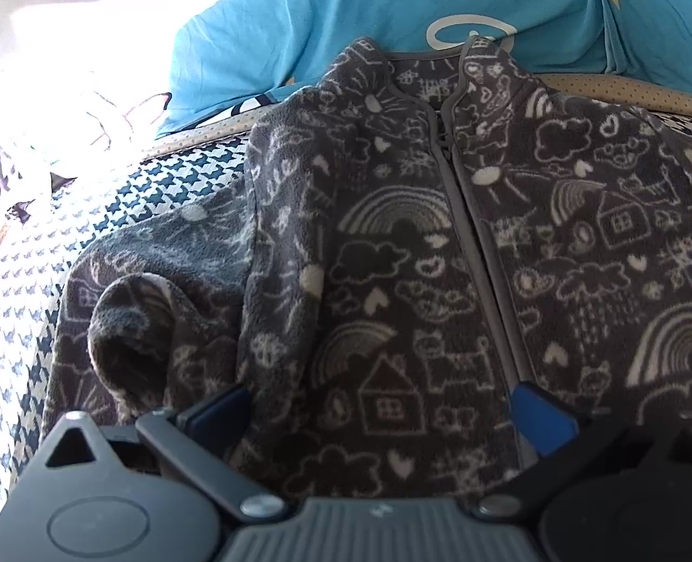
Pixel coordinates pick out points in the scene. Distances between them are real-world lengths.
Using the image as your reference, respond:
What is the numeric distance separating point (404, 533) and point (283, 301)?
120 mm

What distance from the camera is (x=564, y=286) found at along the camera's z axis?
0.155 metres

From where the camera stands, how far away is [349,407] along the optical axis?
15.7 cm

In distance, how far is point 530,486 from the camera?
59 mm

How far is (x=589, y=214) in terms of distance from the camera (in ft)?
0.573

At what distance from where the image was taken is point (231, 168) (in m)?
0.287

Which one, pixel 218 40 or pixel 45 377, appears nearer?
pixel 45 377

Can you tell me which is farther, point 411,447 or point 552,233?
point 552,233

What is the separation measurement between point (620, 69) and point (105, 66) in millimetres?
502

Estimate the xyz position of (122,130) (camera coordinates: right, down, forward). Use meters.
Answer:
(-0.245, -0.163, 0.366)

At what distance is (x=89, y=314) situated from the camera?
0.200 m

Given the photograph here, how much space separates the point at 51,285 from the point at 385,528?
307 millimetres

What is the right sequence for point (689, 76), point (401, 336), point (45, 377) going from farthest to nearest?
1. point (689, 76)
2. point (45, 377)
3. point (401, 336)

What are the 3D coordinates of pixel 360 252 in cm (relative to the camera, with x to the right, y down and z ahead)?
(0.7, -1.4, 20.0)

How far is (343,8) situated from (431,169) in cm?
18.2

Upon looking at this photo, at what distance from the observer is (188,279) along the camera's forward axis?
0.563ft

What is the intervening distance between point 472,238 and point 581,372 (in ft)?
0.265

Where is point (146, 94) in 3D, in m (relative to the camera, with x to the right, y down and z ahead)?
(-0.208, -0.191, 0.343)

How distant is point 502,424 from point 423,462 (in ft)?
0.109

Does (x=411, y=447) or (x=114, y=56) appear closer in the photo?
(x=411, y=447)

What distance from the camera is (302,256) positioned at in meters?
0.174

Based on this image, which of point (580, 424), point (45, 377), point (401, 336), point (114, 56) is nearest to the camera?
point (580, 424)

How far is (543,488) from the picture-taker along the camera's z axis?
0.058 metres
